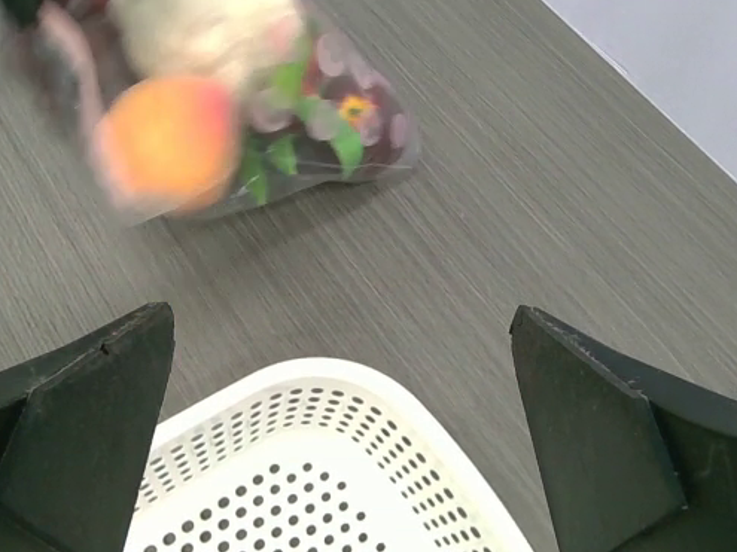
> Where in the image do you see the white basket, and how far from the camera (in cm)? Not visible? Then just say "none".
(320, 383), 32.3 cm
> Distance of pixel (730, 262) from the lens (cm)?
About 51.6 cm.
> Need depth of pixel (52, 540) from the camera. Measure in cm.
About 9.1 cm.
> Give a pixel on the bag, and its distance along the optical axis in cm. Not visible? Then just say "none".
(364, 134), 40.6 cm
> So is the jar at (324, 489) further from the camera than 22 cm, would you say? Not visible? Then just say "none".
none
